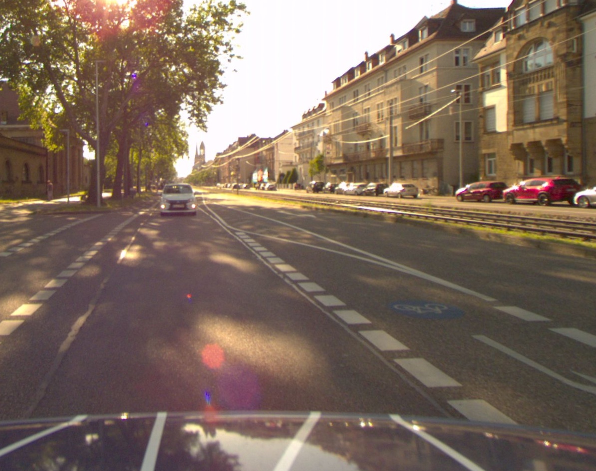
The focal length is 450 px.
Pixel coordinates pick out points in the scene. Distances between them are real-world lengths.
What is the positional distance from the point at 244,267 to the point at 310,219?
32.8 feet

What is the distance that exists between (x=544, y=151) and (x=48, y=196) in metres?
40.1

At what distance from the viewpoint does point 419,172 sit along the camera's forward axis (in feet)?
177

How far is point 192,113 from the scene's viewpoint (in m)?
36.3

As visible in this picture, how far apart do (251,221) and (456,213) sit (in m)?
11.9

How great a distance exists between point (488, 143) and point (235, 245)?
3727 centimetres

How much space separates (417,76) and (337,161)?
23.0m

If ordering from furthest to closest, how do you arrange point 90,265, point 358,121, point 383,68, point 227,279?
point 358,121
point 383,68
point 90,265
point 227,279

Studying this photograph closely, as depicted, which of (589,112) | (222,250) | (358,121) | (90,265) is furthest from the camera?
(358,121)

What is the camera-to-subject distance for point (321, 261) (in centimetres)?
937

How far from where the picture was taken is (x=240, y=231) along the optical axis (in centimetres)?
1390

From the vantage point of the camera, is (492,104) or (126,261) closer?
(126,261)

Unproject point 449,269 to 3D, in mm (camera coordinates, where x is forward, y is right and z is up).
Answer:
(8842, 2348, -520)

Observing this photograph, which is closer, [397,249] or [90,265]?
[90,265]

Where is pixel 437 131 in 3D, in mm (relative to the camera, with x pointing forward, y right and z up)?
(50057, 12870, 10496)

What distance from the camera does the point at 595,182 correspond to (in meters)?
34.7

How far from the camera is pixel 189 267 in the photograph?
8391 millimetres

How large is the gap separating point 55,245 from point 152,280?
4894 millimetres

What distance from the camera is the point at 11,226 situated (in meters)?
13.8

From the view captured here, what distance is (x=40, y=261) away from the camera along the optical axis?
8.46 metres

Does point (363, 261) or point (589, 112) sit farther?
point (589, 112)

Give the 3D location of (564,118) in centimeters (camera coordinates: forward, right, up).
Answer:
(3491, 1622, 777)

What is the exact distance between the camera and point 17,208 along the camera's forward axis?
22.4m
